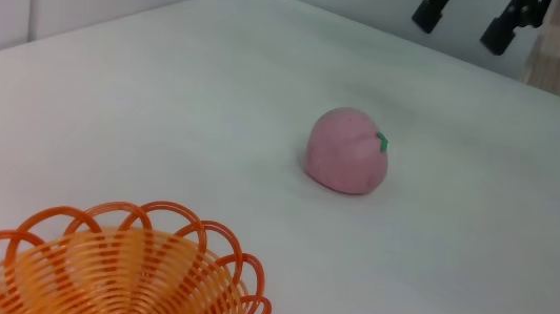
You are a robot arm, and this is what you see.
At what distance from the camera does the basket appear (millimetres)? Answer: About 296 millimeters.
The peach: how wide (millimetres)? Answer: About 57 millimeters.
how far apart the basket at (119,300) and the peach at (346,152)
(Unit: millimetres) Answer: About 186 millimeters.
